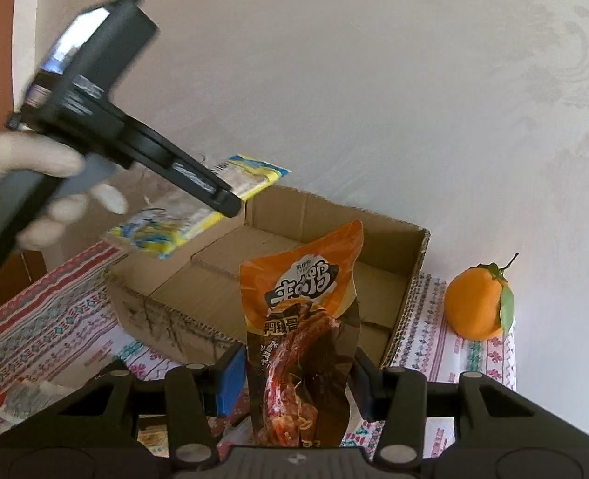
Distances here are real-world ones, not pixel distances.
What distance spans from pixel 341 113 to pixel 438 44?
0.15 meters

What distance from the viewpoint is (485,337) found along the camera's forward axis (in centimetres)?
33.1

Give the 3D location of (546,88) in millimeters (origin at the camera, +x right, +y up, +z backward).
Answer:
(273, 174, -280)

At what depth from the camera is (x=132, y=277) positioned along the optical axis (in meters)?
0.32

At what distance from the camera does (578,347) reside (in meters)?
0.36

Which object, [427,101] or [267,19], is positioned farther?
[267,19]

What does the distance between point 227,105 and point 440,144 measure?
29.6cm

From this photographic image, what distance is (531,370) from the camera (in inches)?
16.01

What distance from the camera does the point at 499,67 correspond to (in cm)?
29.8

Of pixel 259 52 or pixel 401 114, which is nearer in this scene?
pixel 401 114

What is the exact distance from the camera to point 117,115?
0.15 metres

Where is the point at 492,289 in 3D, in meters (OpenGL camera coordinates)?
(0.207, -0.048, -0.317)

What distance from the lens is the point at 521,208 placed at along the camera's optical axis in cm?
34.8

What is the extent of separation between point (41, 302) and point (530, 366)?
0.68 meters

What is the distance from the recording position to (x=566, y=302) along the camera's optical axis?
352 mm

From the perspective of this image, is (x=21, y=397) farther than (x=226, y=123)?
No

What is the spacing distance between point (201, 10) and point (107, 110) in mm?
395
